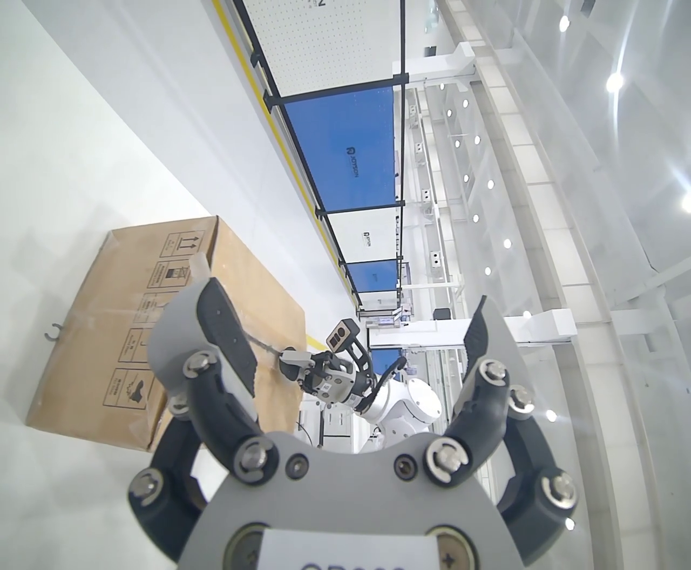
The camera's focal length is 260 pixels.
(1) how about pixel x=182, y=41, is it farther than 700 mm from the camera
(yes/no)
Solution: Yes.
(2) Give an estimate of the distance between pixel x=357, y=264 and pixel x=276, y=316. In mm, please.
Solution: 4247
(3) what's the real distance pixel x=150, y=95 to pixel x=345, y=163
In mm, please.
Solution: 1871
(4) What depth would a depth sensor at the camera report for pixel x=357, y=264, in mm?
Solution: 4625
